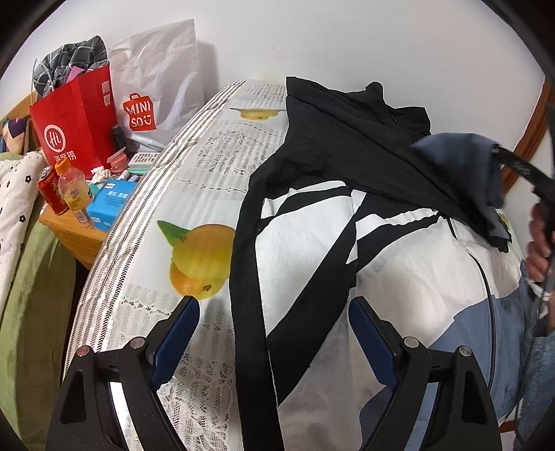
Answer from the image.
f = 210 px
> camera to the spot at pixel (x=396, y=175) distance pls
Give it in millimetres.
~244 millimetres.
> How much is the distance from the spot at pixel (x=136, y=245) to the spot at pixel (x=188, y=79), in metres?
~0.411 metres.
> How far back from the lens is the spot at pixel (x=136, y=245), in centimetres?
~13.5 centimetres.
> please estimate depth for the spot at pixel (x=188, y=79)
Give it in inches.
~13.2 inches.
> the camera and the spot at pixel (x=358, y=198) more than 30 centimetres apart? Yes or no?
No.
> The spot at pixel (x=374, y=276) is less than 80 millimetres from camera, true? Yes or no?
No.
